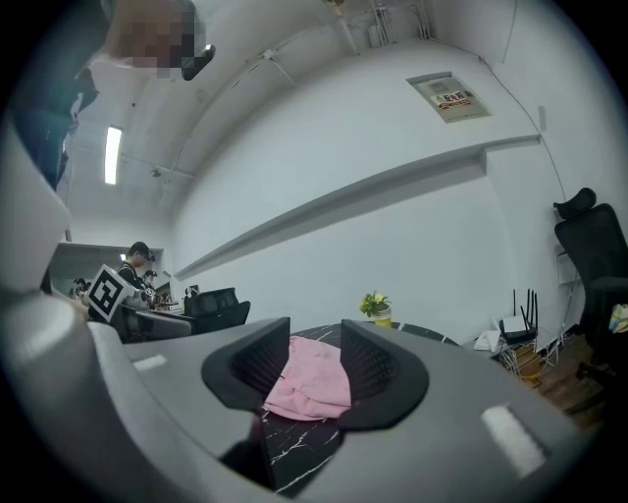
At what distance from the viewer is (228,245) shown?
4.889 feet

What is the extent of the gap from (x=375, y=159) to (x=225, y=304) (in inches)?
52.89

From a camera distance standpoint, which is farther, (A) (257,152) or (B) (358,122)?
(A) (257,152)

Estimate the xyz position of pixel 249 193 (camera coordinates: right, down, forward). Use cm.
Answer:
(-64.3, -51.0, 127.1)

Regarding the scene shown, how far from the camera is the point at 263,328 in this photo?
8.5 cm

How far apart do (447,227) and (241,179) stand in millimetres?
1795

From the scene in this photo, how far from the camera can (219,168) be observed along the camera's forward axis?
5.375 feet

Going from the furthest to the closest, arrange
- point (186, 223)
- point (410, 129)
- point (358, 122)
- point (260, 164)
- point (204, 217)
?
point (186, 223) > point (204, 217) > point (260, 164) > point (358, 122) > point (410, 129)

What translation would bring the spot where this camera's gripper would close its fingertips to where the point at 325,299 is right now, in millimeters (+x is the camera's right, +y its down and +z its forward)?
(59, 328, 943)

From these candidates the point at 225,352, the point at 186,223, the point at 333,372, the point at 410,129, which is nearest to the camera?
the point at 225,352

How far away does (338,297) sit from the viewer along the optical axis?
1.008m

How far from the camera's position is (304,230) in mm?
1159

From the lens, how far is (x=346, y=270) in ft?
3.254

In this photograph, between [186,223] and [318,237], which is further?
[186,223]

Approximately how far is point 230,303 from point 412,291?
1219 mm

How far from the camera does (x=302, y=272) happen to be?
1.146 metres

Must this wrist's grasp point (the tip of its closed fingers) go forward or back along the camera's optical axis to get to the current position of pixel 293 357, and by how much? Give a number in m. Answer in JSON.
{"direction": "forward", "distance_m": 0.341}

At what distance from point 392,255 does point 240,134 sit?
216.2 centimetres

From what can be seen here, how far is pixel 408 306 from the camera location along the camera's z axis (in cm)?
80.1

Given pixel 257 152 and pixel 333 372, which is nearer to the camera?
pixel 333 372

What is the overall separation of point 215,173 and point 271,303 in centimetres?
186.9

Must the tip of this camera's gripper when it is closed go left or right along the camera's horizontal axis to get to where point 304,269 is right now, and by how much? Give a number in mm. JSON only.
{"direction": "left", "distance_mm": 98}

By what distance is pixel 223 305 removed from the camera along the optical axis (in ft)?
2.825

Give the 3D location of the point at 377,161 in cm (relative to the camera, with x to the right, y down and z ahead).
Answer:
(35.3, -51.2, 77.6)

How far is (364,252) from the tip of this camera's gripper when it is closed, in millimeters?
896

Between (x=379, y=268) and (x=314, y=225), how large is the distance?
1.847 ft

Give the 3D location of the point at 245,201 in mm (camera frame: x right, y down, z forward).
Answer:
(-688, -433, 1291)
